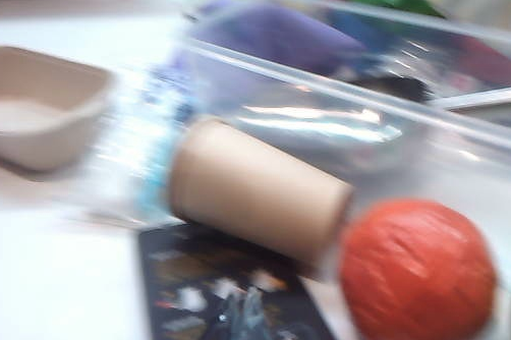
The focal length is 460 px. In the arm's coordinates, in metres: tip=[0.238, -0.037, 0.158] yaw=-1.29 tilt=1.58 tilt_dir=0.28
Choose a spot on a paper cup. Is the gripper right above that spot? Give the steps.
Paper cup: at (254, 191)
Where the gripper would land: below the image
Gap right in the image: about -0.011 m
Gap up in the image: about 0.147 m
Image right, in the arm's axes = (cos(yaw), sin(yaw)) = (cos(-1.29), sin(-1.29)) = (0.277, -0.961)
Image up, in the arm's axes = (-sin(yaw), cos(yaw)) = (0.961, 0.277)
Move = gap right * image right + gap up * image up = -0.011 * (0.277, -0.961) + 0.147 * (0.961, 0.277) = (0.138, 0.051) m
New position = tip + move = (0.238, -0.037) + (0.138, 0.051) = (0.376, 0.014) m
Distance to move = sqrt(0.138^2 + 0.051^2) = 0.147 m
Lined up (within 0.02 m)? 0.147 >= 0.02, so no
